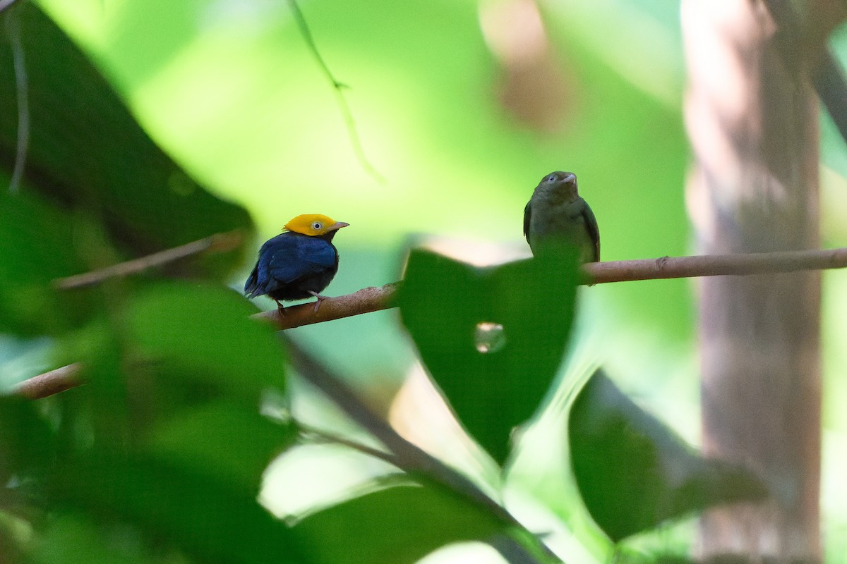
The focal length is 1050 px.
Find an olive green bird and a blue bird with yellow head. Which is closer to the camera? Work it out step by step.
Olive green bird: at (560, 216), depth ~ 58.5 cm
Blue bird with yellow head: at (296, 261), depth ~ 48.1 cm
Comparison: 48.1 < 58.5
Closer: blue bird with yellow head
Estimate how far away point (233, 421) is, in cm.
24.3
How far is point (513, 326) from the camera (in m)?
0.246
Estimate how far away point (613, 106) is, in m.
0.702
